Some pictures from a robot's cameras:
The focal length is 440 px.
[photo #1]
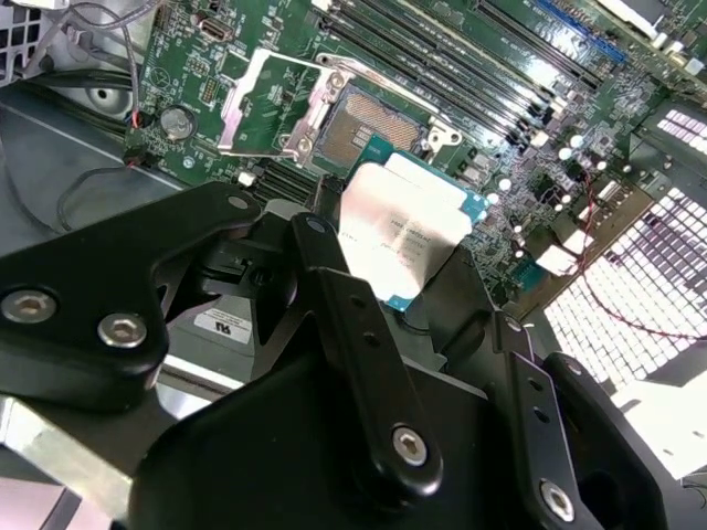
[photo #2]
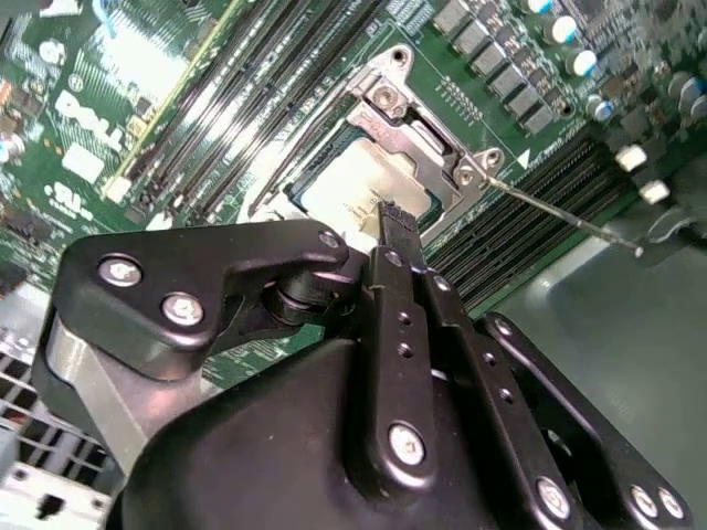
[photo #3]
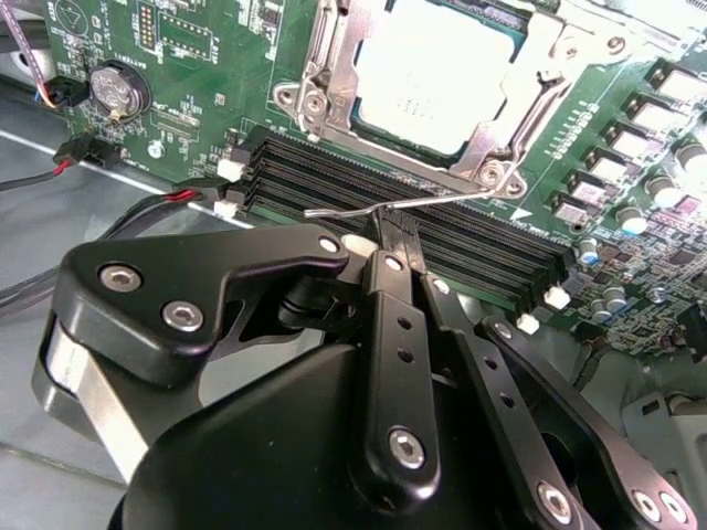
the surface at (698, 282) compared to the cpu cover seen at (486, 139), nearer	the cpu cover seen at (486, 139)
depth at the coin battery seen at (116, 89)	17 cm
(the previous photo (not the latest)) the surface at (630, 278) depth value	18 cm
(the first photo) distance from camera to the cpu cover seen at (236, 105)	22 cm
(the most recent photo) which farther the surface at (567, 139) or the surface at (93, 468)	the surface at (567, 139)
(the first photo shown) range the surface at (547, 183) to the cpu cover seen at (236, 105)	20 cm
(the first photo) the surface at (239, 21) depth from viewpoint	25 cm
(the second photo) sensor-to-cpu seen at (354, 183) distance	18 cm
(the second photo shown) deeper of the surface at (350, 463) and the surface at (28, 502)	the surface at (28, 502)
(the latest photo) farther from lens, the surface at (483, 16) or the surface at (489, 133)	the surface at (489, 133)
